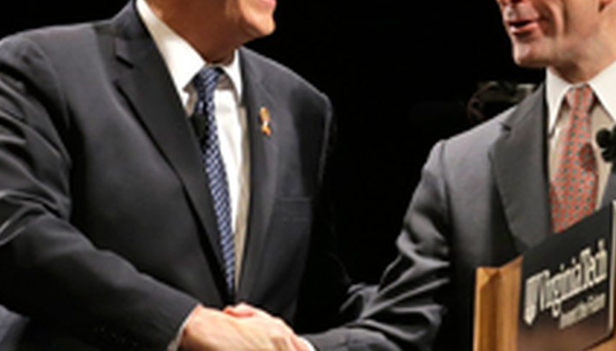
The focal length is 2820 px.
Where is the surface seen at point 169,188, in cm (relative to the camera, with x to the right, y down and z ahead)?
(-27, 3, 556)

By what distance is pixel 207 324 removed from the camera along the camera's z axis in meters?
5.25

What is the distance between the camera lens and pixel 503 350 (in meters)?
4.43

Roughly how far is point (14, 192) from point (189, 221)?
1.34ft

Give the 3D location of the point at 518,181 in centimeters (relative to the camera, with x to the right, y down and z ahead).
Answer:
(40, 1, 530)

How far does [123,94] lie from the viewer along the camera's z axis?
18.7 feet

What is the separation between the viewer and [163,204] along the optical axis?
218 inches

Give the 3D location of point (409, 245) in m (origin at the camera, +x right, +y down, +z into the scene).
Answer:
(0.20, 0.14, 5.69)

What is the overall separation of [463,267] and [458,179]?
0.71 feet

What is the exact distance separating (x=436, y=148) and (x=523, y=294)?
1647 mm

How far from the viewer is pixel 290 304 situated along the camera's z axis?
5896mm

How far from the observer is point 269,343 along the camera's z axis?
17.7 feet

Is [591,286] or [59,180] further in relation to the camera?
[59,180]

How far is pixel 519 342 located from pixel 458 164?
1452 mm

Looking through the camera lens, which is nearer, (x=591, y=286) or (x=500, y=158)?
(x=591, y=286)

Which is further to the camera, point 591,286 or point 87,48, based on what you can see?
point 87,48

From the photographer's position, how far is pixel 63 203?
17.7 feet

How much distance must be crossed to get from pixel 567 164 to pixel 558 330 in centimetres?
123

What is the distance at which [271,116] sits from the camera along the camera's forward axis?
6.07 m

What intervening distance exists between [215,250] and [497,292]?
3.79 ft

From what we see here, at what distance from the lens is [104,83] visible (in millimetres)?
5698
